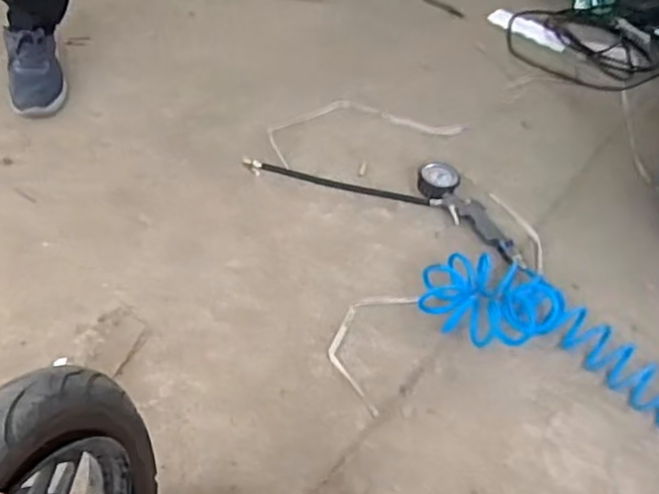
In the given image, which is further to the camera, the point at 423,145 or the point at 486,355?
the point at 423,145

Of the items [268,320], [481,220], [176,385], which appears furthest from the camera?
[481,220]

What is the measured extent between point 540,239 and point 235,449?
631 mm

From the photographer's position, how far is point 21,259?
3.186 ft

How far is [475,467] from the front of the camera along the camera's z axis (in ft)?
2.979

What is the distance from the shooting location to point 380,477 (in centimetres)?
85.8

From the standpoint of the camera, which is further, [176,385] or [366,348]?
[366,348]

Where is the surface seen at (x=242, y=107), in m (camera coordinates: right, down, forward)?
(-0.176, -0.264, 1.305)

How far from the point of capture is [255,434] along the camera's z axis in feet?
2.858

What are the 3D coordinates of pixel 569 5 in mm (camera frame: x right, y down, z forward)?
(506, -520, 1634)

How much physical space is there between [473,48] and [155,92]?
671 millimetres

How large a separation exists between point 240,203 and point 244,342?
0.281 metres

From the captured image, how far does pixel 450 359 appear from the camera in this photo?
1.006 meters

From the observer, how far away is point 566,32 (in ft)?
5.104

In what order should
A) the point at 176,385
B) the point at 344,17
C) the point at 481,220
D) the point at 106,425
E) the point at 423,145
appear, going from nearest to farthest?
the point at 106,425 < the point at 176,385 < the point at 481,220 < the point at 423,145 < the point at 344,17

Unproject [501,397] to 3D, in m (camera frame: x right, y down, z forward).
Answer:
(0.235, 0.217, 0.988)

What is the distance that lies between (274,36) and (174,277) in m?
0.673

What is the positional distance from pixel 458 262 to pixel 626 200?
340 millimetres

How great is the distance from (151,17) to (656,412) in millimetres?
1176

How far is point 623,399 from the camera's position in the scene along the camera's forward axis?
1.001m

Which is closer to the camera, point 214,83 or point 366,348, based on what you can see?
point 366,348

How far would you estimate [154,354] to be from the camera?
91.4 centimetres

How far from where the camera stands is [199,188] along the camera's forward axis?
114.7 cm
